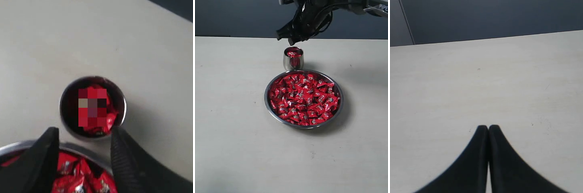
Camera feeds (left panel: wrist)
How far left or right of the fingertips is the cup at [64, 117]? [cm]

2.1 centimetres left, roughly.

how far till the fingertips are even with the cup at [64, 117]
[cm]

That'd be 7.2 centimetres.

